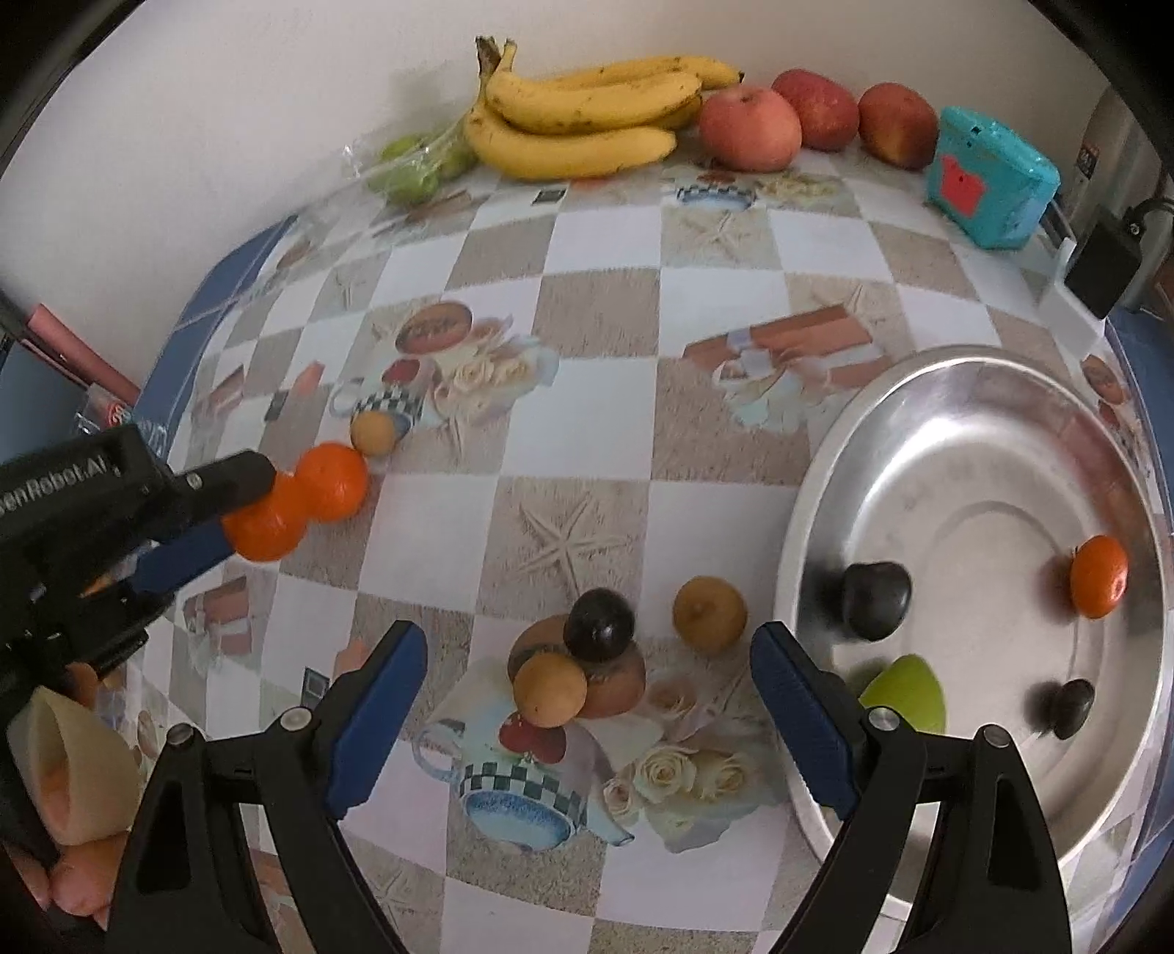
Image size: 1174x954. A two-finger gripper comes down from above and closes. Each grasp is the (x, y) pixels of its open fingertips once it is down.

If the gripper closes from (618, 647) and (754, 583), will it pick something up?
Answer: No

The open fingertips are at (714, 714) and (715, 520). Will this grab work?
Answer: Yes

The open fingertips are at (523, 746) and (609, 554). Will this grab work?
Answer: Yes

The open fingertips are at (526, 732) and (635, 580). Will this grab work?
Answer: Yes

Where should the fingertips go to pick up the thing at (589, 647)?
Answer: [[528, 622], [632, 695]]

